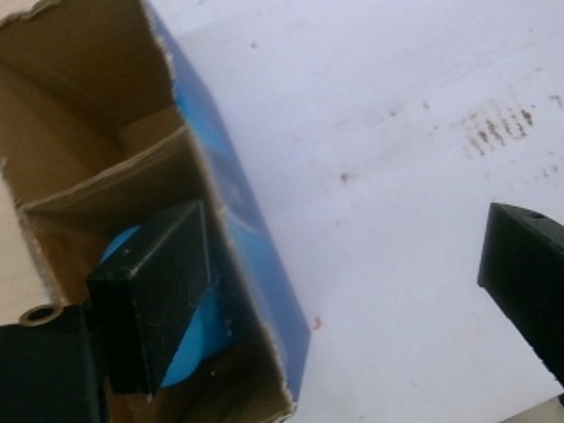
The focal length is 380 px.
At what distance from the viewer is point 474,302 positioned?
0.334 metres

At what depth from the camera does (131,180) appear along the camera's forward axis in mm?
217

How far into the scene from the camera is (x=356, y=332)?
1.122ft

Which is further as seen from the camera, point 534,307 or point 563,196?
point 563,196

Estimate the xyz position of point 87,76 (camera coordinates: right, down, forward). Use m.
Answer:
(-0.139, -0.097, 0.282)

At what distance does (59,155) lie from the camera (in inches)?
10.10

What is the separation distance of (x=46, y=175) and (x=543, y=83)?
1.350 ft

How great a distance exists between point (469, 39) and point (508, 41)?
0.037m

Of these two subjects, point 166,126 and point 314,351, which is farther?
point 166,126

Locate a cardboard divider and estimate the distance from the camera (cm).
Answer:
(111, 182), 20.9 cm

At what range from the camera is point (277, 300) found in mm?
251

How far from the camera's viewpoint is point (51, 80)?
0.268 m

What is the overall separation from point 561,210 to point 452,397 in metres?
0.196

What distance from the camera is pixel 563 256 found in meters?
0.070

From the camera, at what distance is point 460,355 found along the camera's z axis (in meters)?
0.331

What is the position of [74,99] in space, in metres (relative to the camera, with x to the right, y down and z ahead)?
(-0.156, -0.085, 0.298)

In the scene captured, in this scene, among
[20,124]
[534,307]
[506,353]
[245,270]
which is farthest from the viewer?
[506,353]

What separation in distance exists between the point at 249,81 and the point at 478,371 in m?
0.340

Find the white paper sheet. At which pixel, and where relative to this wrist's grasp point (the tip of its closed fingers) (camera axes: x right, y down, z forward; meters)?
(427,177), offset (0.117, -0.039, 0.233)
